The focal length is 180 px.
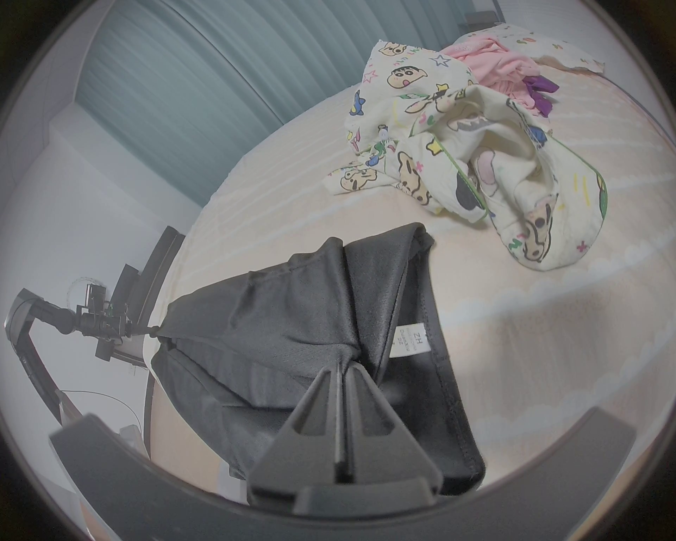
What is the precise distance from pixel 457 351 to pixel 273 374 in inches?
5.93

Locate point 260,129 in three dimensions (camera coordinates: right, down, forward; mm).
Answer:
(-652, -1176, 1222)

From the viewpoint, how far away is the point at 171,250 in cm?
161.9

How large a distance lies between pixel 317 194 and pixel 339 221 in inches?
3.40

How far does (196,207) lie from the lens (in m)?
1.967

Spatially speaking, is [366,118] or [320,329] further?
[366,118]

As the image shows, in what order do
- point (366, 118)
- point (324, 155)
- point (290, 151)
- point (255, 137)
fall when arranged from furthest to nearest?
point (255, 137) → point (290, 151) → point (324, 155) → point (366, 118)

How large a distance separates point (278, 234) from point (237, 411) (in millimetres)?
232

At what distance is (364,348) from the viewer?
0.361 feet

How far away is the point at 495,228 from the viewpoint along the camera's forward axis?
0.385 feet

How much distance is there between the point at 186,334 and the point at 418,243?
37.2 centimetres

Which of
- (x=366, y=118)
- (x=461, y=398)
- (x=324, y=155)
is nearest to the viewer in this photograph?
(x=461, y=398)

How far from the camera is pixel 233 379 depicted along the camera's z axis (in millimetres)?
168

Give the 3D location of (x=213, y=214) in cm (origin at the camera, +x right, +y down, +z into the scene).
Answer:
(-50.9, -22.9, 63.9)

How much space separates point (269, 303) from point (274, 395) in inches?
3.44

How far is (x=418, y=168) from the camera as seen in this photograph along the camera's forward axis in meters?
0.124

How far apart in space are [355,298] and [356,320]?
0.017 meters

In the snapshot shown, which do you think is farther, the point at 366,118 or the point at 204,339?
the point at 204,339

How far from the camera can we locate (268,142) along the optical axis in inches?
34.30

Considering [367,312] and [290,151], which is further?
[290,151]

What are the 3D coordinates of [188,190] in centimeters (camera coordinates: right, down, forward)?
(-185.3, -99.4, 174.7)

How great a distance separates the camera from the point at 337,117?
1.481 feet

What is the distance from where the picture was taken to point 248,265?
274mm
